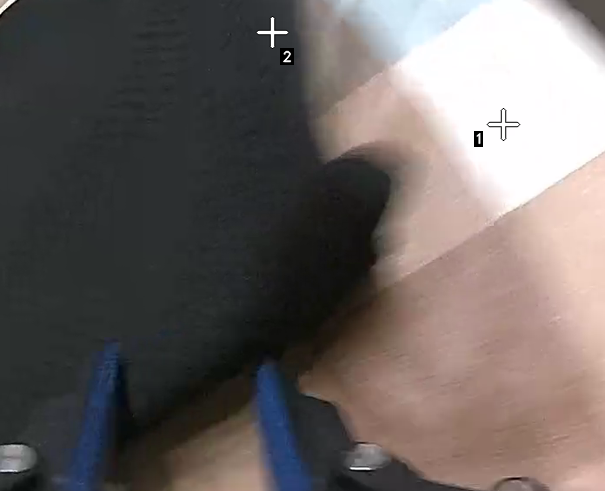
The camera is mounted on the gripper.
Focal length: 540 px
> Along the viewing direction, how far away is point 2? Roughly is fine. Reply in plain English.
Looks like 19 cm.
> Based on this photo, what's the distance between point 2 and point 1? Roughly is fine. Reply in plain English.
Somewhere around 9 cm.
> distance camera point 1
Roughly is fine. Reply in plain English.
15 cm.
